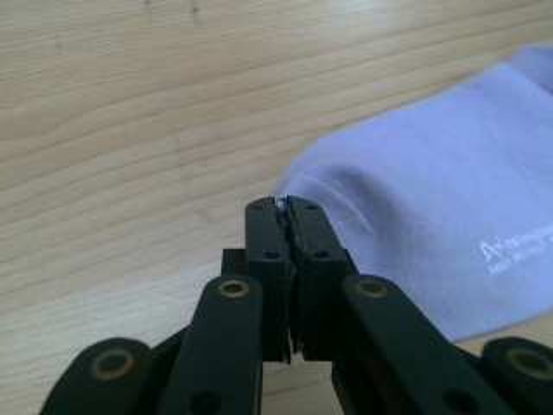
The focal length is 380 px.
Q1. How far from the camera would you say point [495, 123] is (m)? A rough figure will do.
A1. approximately 0.15 m

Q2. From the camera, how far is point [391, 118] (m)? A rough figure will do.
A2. approximately 0.15 m

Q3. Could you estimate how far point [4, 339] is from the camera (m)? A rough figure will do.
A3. approximately 0.11 m

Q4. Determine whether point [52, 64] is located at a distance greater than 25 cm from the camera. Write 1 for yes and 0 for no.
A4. 0

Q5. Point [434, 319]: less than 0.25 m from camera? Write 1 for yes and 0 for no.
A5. 1

